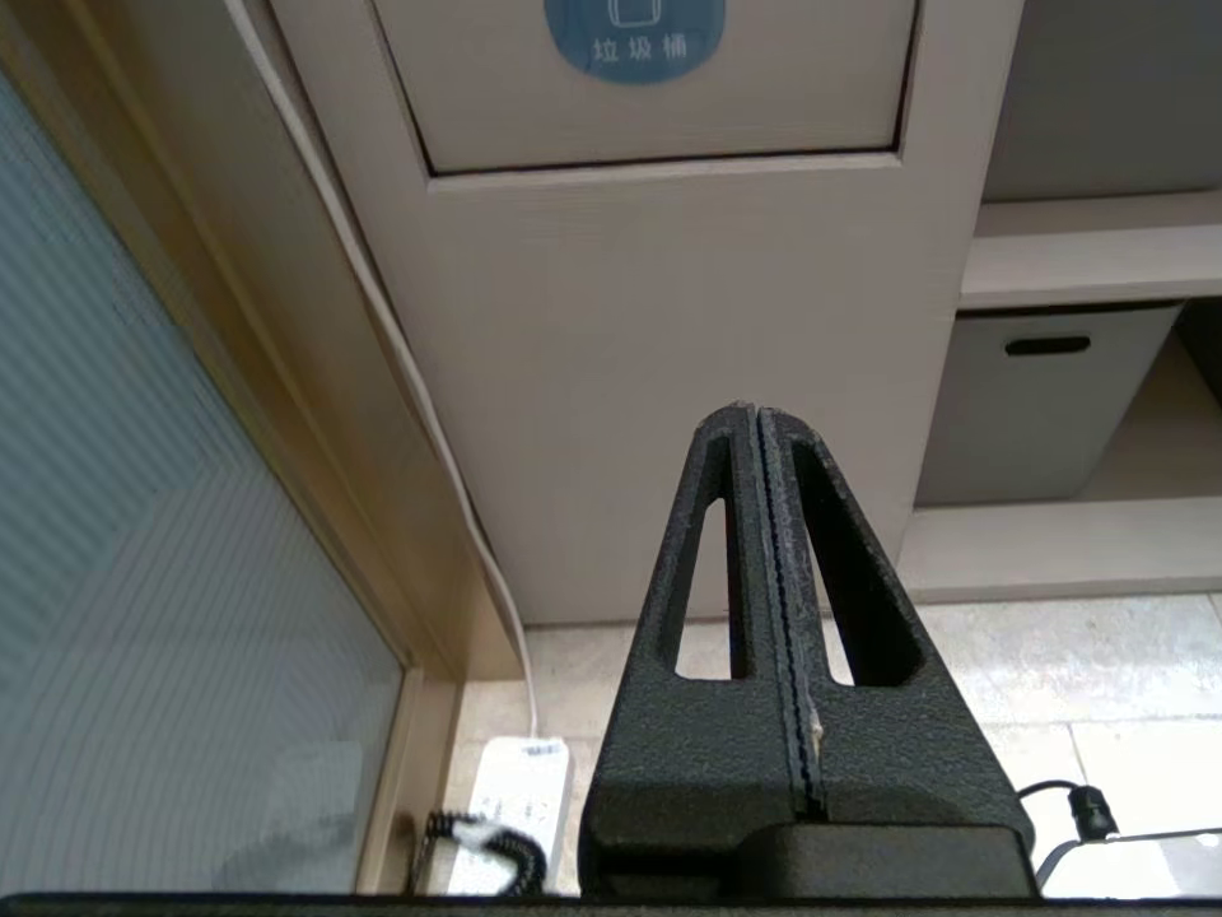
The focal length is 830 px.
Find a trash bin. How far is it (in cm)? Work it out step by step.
Pixel: (644, 77)
Edge pixels: (400, 87), (903, 87)
Span in pixels = 903 − 400 = 503 px
Physical span ≈ 29.2 cm
Distance = focal length × physical span / span in pixels = 830 × 29.2 / 503 = 48.2 cm
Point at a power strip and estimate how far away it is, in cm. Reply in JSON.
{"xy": [517, 809], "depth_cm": 78.4}
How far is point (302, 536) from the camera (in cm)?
63.4
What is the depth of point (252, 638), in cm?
57.0
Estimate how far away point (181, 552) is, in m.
0.497
